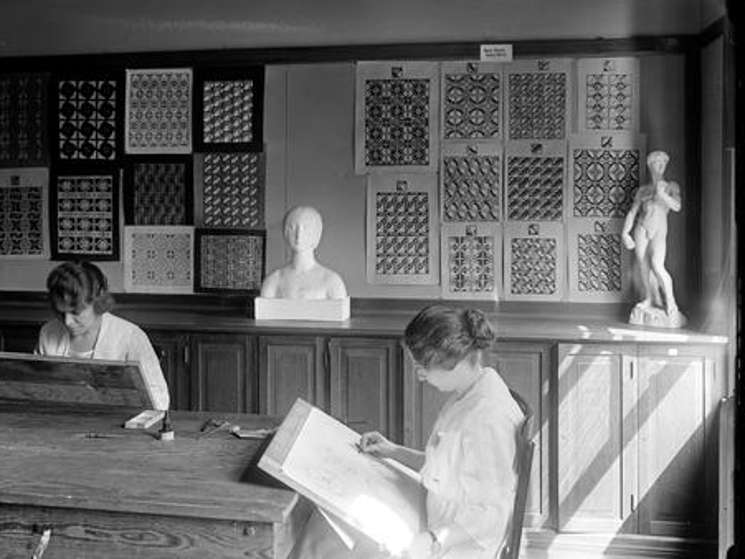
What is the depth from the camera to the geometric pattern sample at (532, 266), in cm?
407.0
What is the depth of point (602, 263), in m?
4.00
